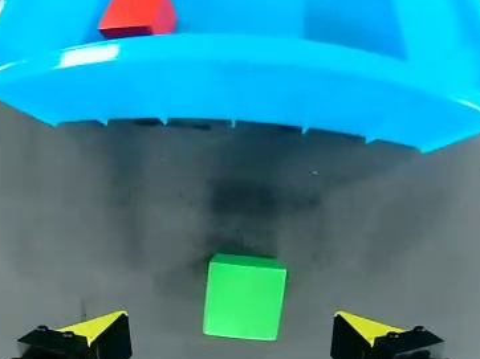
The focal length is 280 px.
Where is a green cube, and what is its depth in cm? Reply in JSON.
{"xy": [243, 296], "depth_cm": 10.5}
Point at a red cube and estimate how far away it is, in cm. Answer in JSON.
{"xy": [139, 11], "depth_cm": 10.3}
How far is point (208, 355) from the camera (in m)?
0.133
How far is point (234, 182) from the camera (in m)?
0.134
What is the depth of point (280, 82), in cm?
8.4
